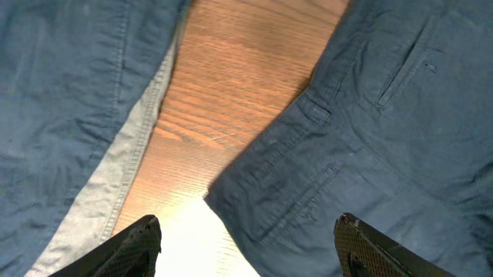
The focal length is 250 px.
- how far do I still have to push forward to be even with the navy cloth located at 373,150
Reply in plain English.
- Along the tool axis, the navy cloth located at 373,150 sits beyond the tool tip by 22.5 cm.
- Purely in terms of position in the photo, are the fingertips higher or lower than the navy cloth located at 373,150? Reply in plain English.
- The fingertips are lower in the photo.
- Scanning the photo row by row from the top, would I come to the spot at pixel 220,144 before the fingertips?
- Yes.
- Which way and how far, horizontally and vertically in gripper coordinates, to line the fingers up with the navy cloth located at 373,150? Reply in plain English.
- To center the navy cloth located at 373,150 on the tool axis, the gripper moves 16.9 cm to the right and 9.0 cm down.
